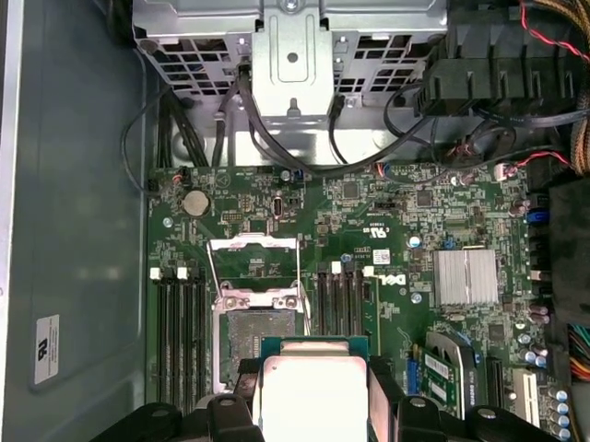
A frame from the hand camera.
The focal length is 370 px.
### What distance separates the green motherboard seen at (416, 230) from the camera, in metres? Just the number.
0.289

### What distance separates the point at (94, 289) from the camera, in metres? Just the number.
0.217

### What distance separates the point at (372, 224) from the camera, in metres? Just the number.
0.289

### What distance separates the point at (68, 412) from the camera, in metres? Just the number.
0.191

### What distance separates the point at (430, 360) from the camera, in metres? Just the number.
0.243

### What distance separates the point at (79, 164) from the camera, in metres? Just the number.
0.201

